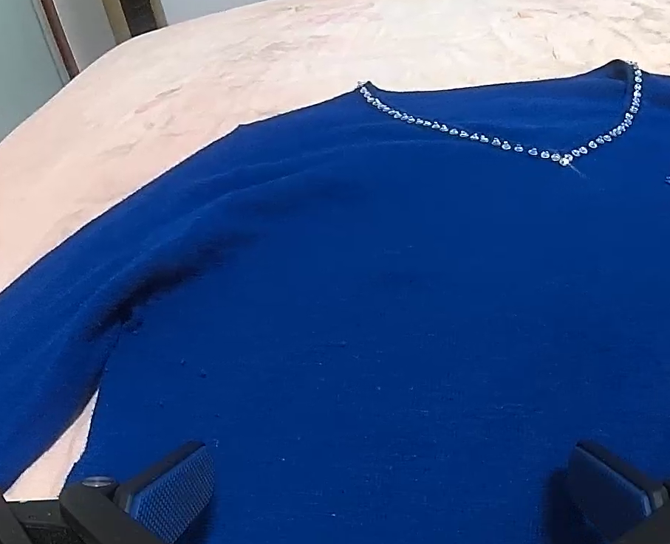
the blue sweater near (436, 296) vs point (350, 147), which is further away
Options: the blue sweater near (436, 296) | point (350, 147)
point (350, 147)
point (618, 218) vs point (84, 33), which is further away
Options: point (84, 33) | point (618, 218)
point (84, 33)
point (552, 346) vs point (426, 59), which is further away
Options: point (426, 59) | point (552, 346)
point (426, 59)
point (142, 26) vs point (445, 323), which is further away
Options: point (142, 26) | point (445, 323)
point (142, 26)
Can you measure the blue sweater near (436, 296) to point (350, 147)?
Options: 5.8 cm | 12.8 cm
12.8 cm
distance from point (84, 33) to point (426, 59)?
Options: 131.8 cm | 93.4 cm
131.8 cm
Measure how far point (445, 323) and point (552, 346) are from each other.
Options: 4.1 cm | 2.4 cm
4.1 cm
